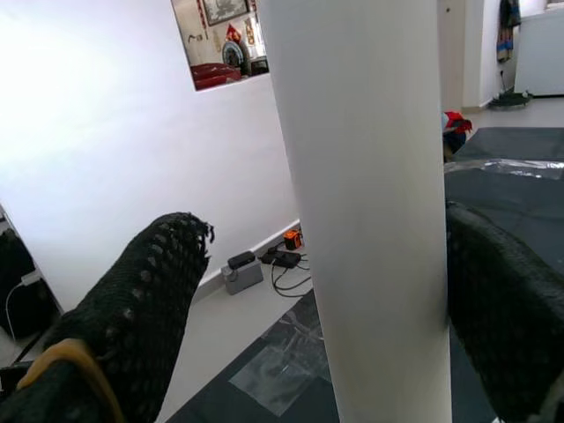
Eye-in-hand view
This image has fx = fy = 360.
Question: farther from camera: the surface at 437,399 than the surface at 431,70?
Options: Yes | No
Answer: Yes

Question: How far is it from the surface at 509,307 over to the surface at 431,70?
Options: 0.045 m | 0.090 m | 0.064 m | 0.127 m
Answer: 0.045 m

Question: Work out how far the surface at 138,285 is from the camera's viewpoint.
Options: 0.068 m | 0.024 m | 0.115 m | 0.040 m
Answer: 0.068 m

Question: Is the surface at 340,311 nearer than 0.2 m to the camera or not?
Options: No | Yes
Answer: Yes

Question: What's the distance to the surface at 509,307 from the camera position?
Options: 0.016 m | 0.129 m | 0.032 m | 0.065 m
Answer: 0.065 m

